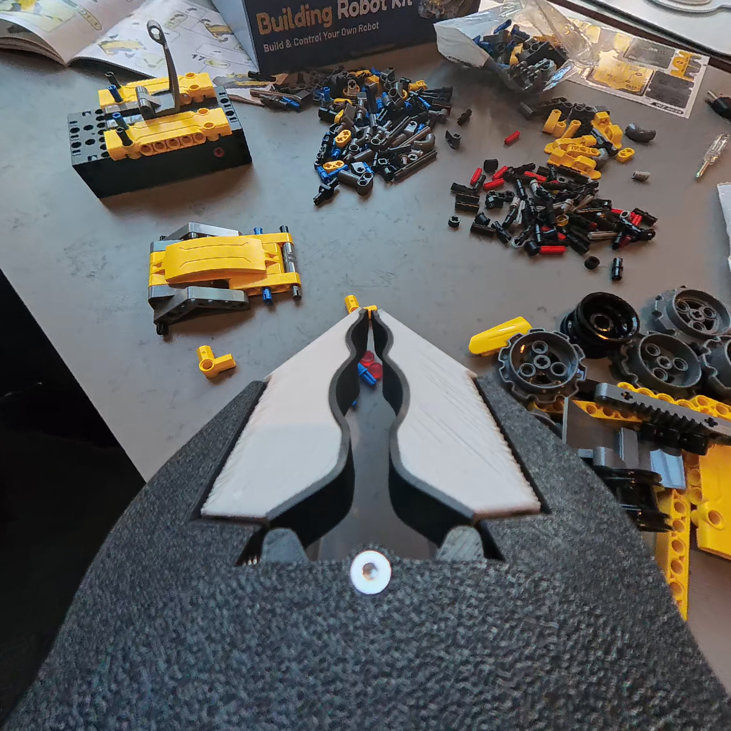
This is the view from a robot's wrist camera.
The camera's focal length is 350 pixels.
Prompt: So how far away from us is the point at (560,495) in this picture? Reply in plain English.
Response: From where the picture was taken, the point at (560,495) is about 2.7 in away.

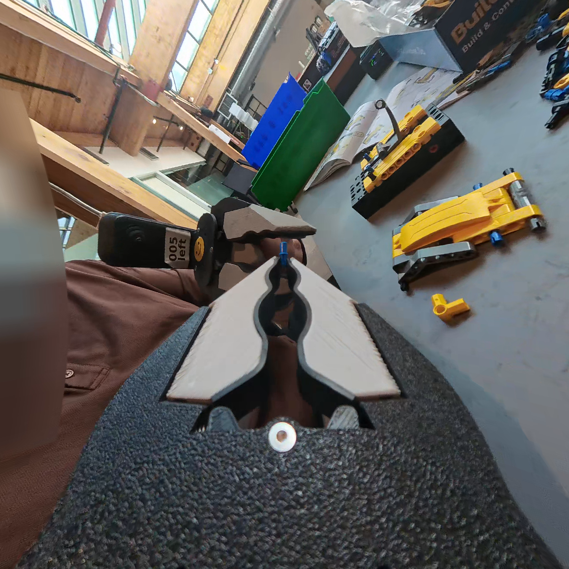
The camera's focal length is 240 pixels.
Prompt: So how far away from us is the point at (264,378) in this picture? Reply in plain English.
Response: From where the picture was taken, the point at (264,378) is about 2.8 in away.

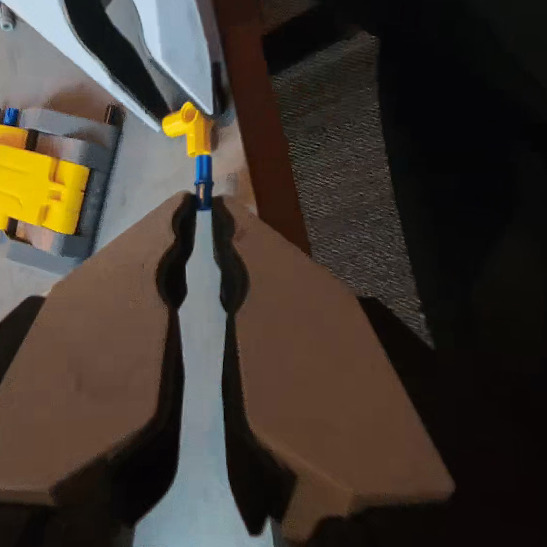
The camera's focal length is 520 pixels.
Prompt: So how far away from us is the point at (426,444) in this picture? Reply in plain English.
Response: From where the picture was taken, the point at (426,444) is about 2.9 in away.

